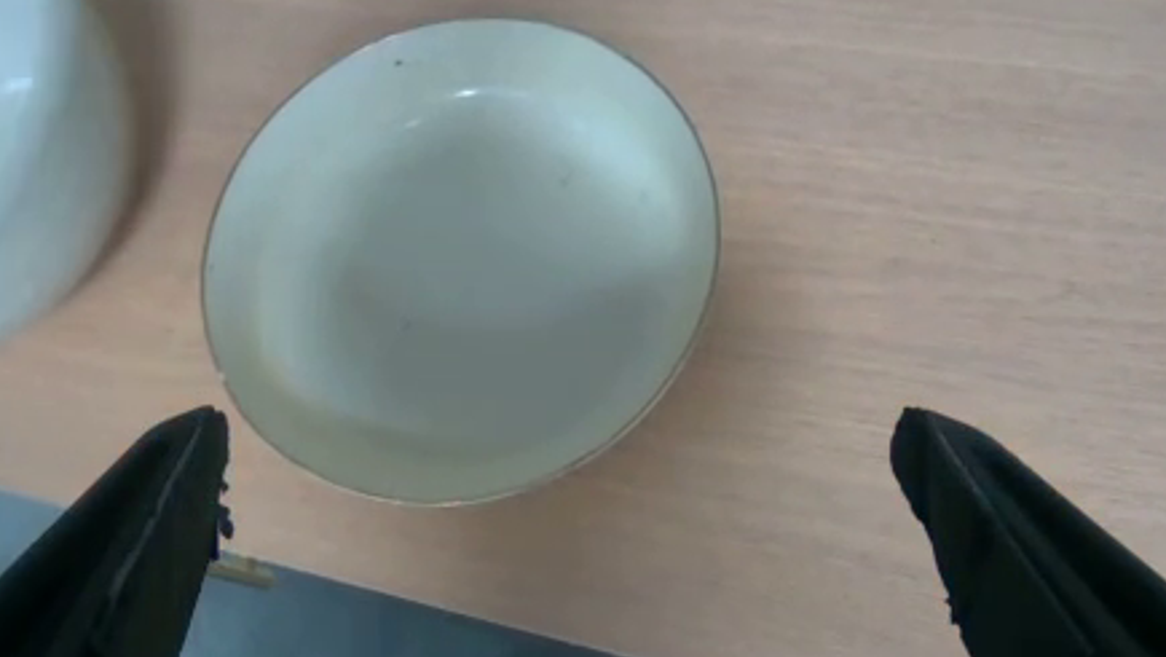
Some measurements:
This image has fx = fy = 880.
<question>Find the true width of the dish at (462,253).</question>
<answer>5.8in</answer>
